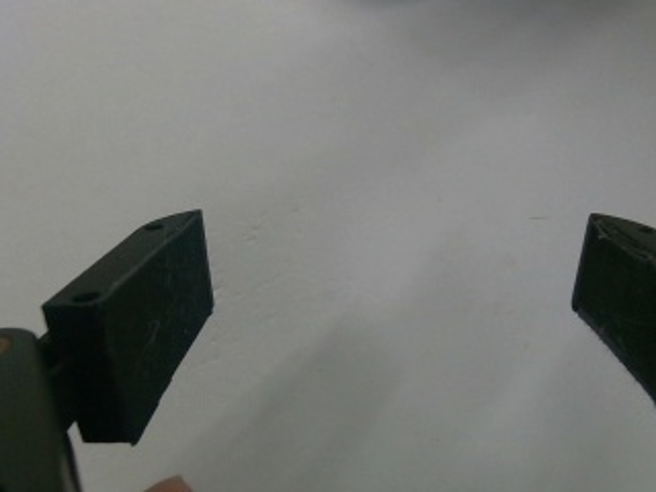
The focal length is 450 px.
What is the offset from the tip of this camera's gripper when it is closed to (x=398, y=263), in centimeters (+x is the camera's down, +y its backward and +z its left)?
(0.4, -5.0, -0.7)

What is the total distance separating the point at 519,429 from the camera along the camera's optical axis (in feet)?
0.429

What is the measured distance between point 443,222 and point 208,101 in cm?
11.8

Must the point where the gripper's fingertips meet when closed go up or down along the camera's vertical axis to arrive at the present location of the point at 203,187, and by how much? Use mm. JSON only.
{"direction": "up", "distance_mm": 25}

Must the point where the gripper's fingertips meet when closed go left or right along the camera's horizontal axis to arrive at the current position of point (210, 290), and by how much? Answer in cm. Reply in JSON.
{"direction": "left", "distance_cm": 4.6}

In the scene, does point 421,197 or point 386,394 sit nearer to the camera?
point 386,394

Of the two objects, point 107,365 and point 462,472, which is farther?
point 462,472

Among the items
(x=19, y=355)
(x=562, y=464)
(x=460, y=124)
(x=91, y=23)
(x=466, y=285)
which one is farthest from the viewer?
(x=91, y=23)

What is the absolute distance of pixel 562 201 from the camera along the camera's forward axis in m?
0.171

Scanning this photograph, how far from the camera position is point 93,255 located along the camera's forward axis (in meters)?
0.166

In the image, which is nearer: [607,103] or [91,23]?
[607,103]

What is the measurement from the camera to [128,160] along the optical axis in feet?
0.616

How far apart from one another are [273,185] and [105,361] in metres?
0.117

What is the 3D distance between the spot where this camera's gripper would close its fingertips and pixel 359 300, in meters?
0.047

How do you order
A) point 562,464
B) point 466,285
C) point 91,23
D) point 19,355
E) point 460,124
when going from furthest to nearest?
point 91,23 → point 460,124 → point 466,285 → point 562,464 → point 19,355

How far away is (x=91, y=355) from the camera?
71 millimetres

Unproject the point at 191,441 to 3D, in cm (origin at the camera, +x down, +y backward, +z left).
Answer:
(5.7, -13.3, 4.0)

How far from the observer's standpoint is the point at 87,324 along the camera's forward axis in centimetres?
6.9

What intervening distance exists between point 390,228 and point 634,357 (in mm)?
99

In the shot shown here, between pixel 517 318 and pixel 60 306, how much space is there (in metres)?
0.132

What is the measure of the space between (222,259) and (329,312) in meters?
0.044

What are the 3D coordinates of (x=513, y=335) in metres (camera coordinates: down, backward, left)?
(0.030, -0.145, -0.063)

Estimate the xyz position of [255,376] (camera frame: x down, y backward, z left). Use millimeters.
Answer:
(41, -142, 23)

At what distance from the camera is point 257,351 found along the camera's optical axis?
146 mm

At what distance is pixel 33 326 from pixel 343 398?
104 mm

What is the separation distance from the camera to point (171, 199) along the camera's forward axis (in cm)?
17.7

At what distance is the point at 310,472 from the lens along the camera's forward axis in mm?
128
